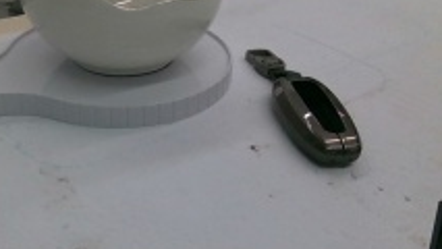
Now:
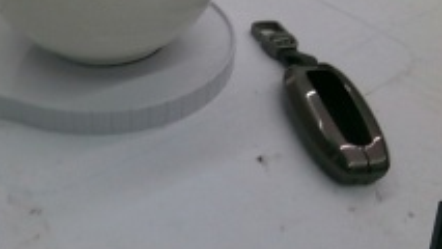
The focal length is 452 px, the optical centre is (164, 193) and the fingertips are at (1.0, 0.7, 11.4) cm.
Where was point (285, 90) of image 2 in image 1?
[274, 99]
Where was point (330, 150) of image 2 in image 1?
[311, 137]
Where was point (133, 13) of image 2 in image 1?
[148, 26]
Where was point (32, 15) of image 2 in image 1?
[67, 27]
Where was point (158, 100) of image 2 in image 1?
[167, 99]
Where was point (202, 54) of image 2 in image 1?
[204, 69]
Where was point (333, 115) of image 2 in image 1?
[314, 112]
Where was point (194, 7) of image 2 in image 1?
[195, 28]
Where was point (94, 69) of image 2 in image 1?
[113, 78]
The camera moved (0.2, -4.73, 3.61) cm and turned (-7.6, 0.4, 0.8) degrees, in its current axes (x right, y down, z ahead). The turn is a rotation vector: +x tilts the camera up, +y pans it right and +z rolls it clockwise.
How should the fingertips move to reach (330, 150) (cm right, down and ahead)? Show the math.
Match in image 1: (311, 137)
Lens distortion: small
Without the rotation = (311, 137) rotated by (7.6, -0.4, -0.8) degrees = (310, 73)
Disparity in y = 73 − 150 = -77 px
Pixels from centre = 73 − 193 = -120 px
Depth = (focal length × move down − pixels from centre × move ahead) / disparity = (452 × (-4.73) − (-120) × 3.61) / (-77) = (-2137.96 − (-433.2)) / (-77) = -1704.76 / (-77) = 22.1 cm
Right of the camera = (x − centre x) × depth / focal length = (330 − 164) × 22.1 / 452 = 8.1 cm
Down from the camera = (y − centre y) × depth / focal length = (150 − 193) × 22.1 / 452 = -2.1 cm
Offset = (right, down, depth) − fingertips = (8.1, -2.1, 22.1) − (1.0, 0.7, 11.4) = (7.1, -2.8, 10.7) cm
Between the fingers? no
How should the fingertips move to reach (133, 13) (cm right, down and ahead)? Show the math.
Match in image 1: (148, 26)
Lens distortion: small
Without the rotation = (148, 26) rotated by (7.6, -0.4, -0.8) degrees = (141, -46)
Disparity in y = -46 − 13 = -59 px
Pixels from centre = -46 − 193 = -239 px
Depth = (focal length × move down − pixels from centre × move ahead) / disparity = (452 × (-4.73) − (-239) × 3.61) / (-59) = (-2137.96 − (-862.79)) / (-59) = -1275.17 / (-59) = 21.6 cm
Right of the camera = (x − centre x) × depth / focal length = (133 − 164) × 21.6 / 452 = -1.5 cm
Down from the camera = (y − centre y) × depth / focal length = (13 − 193) × 21.6 / 452 = -8.6 cm
Offset = (right, down, depth) − fingertips = (-1.5, -8.6, 21.6) − (1.0, 0.7, 11.4) = (-2.5, -9.3, 10.2) cm
Between the fingers? no
